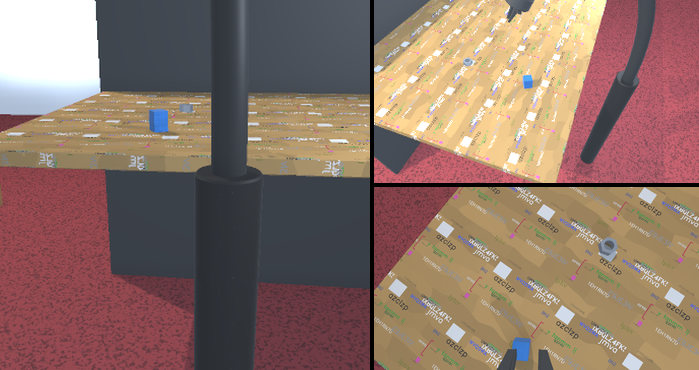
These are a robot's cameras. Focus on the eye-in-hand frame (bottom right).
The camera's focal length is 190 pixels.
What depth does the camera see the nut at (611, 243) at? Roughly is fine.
About 40 cm.

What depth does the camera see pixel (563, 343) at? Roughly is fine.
About 38 cm.

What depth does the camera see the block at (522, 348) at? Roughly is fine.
About 34 cm.

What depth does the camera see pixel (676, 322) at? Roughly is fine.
About 38 cm.

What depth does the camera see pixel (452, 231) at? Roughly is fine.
About 42 cm.

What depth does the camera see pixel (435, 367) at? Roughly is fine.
About 38 cm.

